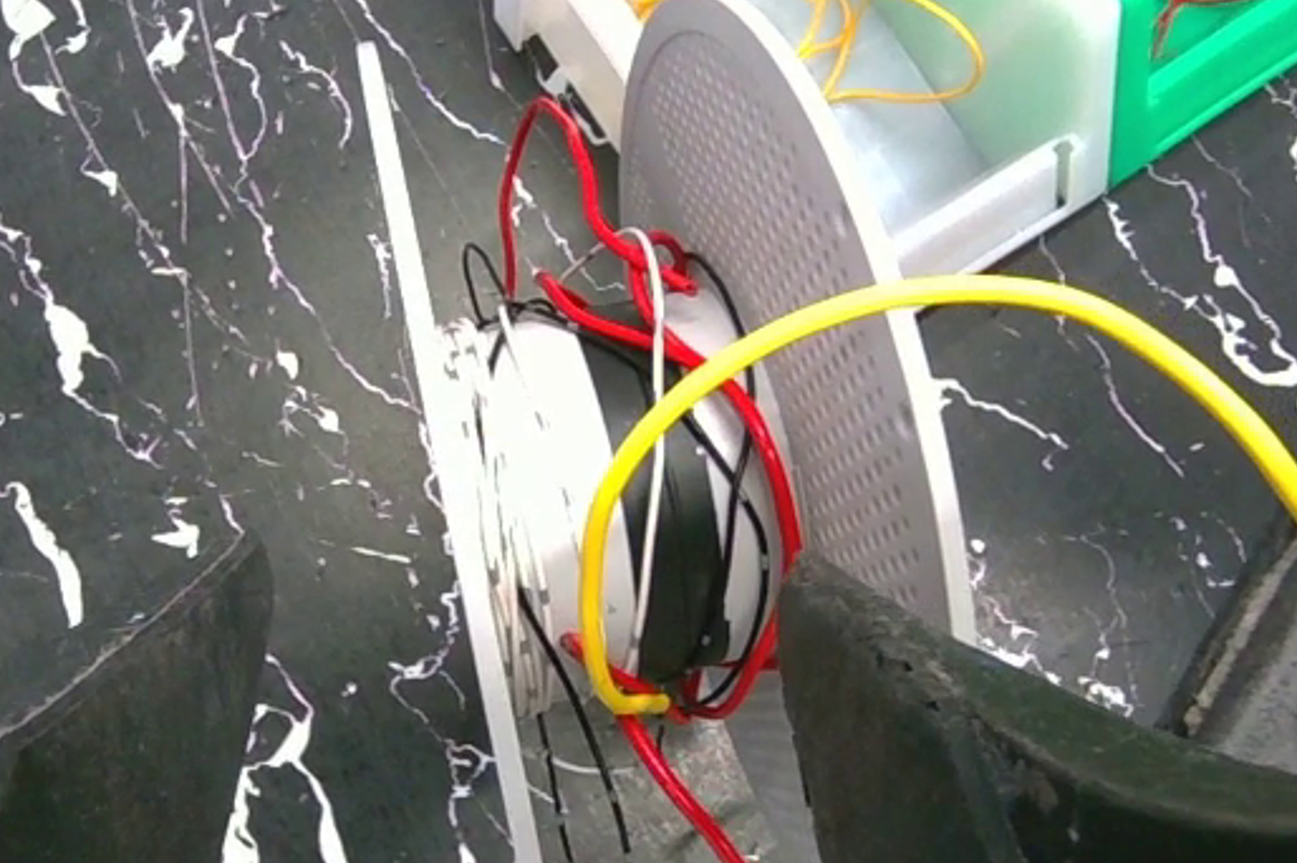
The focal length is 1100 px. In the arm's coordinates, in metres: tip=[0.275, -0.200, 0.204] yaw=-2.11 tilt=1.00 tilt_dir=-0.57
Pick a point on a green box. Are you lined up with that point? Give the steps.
Green box: at (1232, 44)
Where the gripper would land if lowered straight down: (506, 563)
Offset right in the image ≈ 0.213 m
Offset up in the image ≈ 0.150 m
Image right, in the arm's axes = (cos(yaw), sin(yaw)) = (cos(-2.11), sin(-2.11)) = (-0.513, -0.858)
Image up, in the arm's axes = (-sin(yaw), cos(yaw)) = (0.858, -0.513)
Move = offset right · image right + offset up · image up = 0.213 · (-0.513, -0.858) + 0.150 · (0.858, -0.513) = (0.019, -0.260) m
Target = tip + move = (0.275, -0.200) + (0.019, -0.260) = (0.294, -0.460) m
Length of the move = √(0.019² + (-0.260)²) = 0.261 m
Lined up (within 0.02 m)? 0.261 ≥ 0.02, so no
